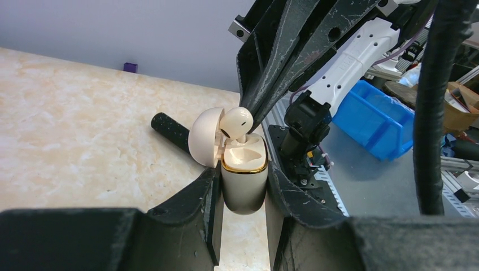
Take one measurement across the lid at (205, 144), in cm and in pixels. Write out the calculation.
Real size ≈ 2.6 cm
Endpoints: (205, 165), (206, 110)
Size in the image = sqrt((206 - 205)^2 + (165 - 110)^2) = 55 px
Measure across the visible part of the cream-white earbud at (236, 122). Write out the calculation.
Real size ≈ 1.7 cm
Endpoints: (230, 138), (242, 107)
Size in the image = sqrt((242 - 230)^2 + (138 - 107)^2) = 33 px
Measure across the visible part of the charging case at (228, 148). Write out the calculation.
Real size ≈ 4.9 cm
Endpoints: (203, 112), (263, 199)
Size in the image = sqrt((263 - 203)^2 + (199 - 112)^2) = 106 px
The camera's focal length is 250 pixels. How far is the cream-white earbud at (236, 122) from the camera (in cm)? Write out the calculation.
Depth = focal length * real size / size in the image = 250 * 1.7 / 33 = 12.9 cm
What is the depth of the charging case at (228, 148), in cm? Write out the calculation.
Depth = focal length * real size / size in the image = 250 * 4.9 / 106 = 11.6 cm
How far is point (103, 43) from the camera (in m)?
0.66
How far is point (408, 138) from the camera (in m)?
0.70
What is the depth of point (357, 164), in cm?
62.3
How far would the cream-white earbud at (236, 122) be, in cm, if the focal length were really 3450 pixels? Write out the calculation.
Depth = focal length * real size / size in the image = 3450 * 1.7 / 33 = 177.7 cm
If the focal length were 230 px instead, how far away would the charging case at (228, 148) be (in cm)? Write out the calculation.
Depth = focal length * real size / size in the image = 230 * 4.9 / 106 = 10.6 cm
